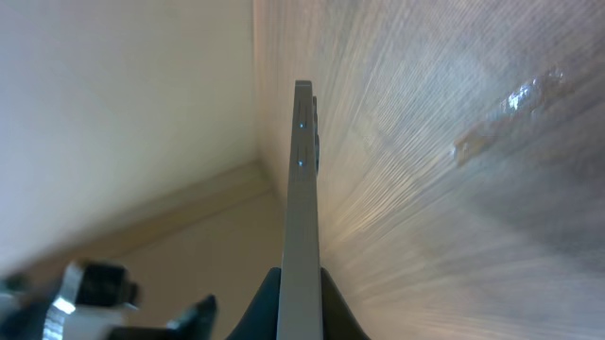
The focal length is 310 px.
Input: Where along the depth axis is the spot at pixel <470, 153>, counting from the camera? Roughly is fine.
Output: Close to 21 cm.
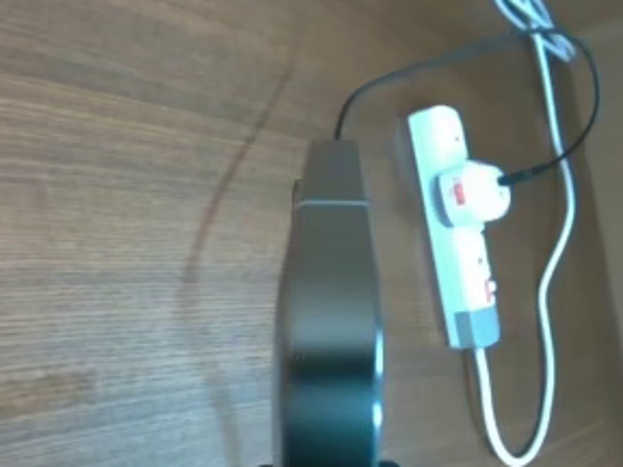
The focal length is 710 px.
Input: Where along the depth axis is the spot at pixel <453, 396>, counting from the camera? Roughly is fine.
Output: Close to 56 cm.
